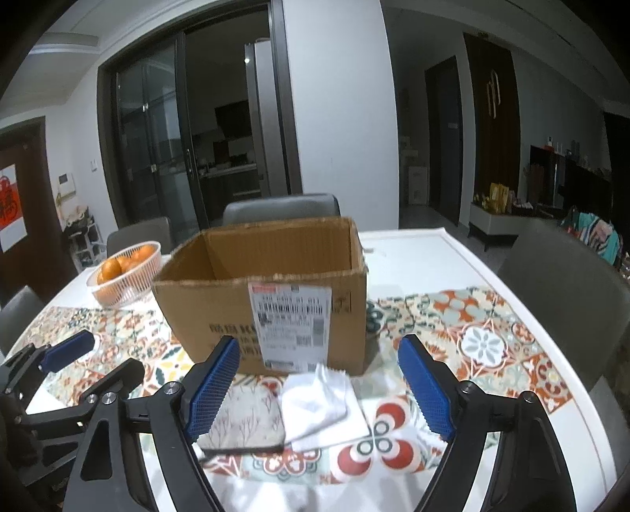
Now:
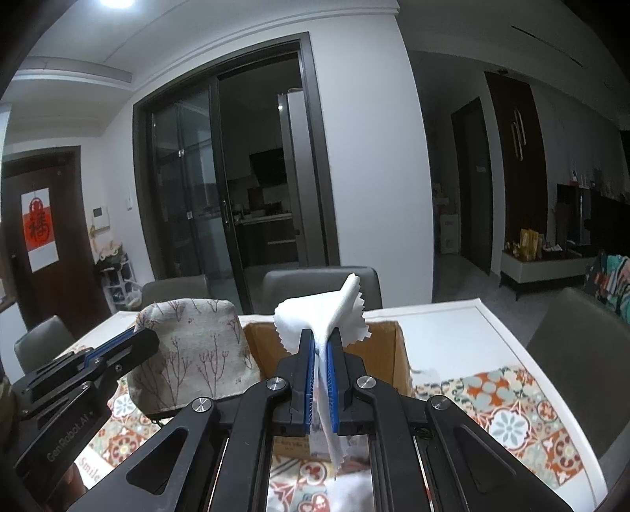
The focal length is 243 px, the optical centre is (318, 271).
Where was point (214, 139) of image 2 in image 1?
[179, 93]
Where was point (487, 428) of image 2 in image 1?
[459, 343]
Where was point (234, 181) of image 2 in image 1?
[199, 135]
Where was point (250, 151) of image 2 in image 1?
[216, 105]
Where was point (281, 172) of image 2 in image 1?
[246, 123]
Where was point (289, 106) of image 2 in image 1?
[255, 56]
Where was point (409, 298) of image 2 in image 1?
hidden
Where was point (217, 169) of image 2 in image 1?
[181, 124]
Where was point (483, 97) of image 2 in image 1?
[459, 56]
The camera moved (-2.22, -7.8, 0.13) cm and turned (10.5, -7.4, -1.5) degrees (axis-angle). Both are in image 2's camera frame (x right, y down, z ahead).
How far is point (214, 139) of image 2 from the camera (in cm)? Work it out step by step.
Same point in image 1: (179, 93)
Lens distortion: too large to triangulate
Estimated depth ≈ 138.2 cm
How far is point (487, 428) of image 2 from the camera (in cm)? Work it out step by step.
Same point in image 1: (459, 343)
Lens distortion: too large to triangulate
Estimated depth ≈ 23.8 cm
